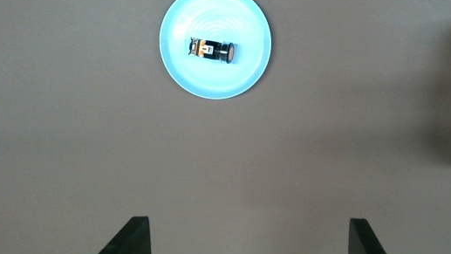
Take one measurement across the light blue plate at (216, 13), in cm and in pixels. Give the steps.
Physical size ≈ 18.5 cm
Edges: (160, 42), (270, 42)
Size in the image = 270 - 160 = 110 px
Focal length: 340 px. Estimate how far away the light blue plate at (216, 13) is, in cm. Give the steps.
Depth = focal length * physical size / size in the image = 340 * 18.5 / 110 = 57.2 cm
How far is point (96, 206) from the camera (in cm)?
63.3
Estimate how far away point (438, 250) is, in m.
0.63
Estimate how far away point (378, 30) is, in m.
0.56
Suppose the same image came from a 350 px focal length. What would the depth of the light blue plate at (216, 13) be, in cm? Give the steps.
Depth = focal length * physical size / size in the image = 350 * 18.5 / 110 = 58.9 cm
